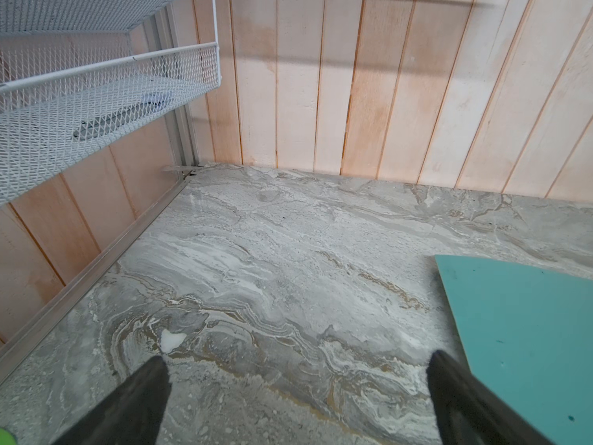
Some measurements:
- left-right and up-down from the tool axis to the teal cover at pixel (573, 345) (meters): right: 0.241; down: 0.107
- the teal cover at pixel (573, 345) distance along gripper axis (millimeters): 92
